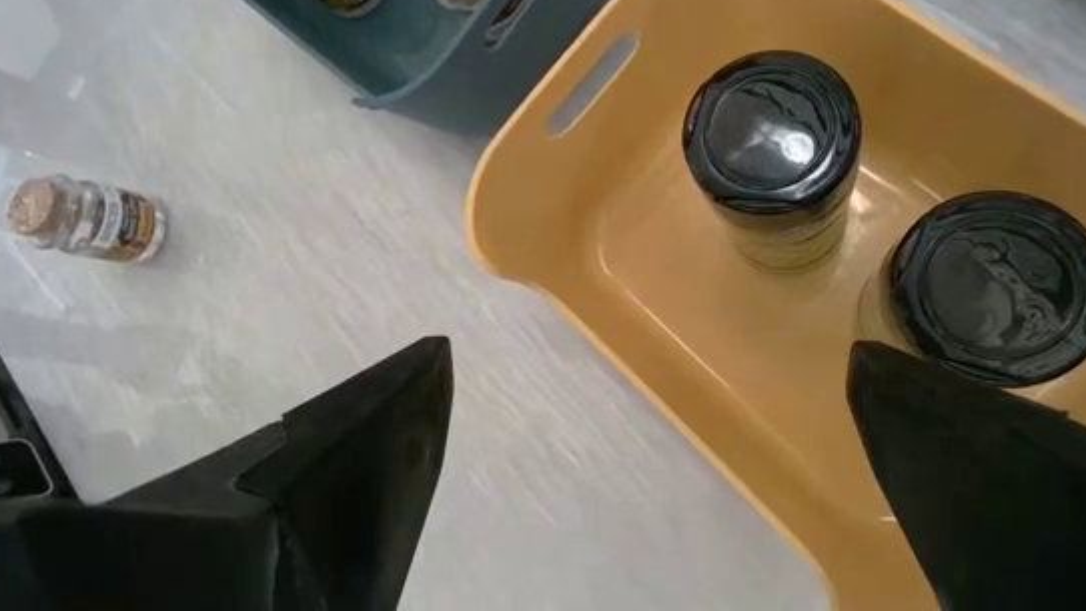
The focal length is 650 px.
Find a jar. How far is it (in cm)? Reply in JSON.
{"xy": [774, 119], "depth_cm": 16.1}
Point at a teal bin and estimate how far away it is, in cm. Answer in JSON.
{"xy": [445, 67], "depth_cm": 23.8}
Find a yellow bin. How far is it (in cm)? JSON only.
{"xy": [726, 333], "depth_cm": 25.6}
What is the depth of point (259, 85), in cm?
36.8
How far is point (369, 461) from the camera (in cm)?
7.5
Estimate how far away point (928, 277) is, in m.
0.142
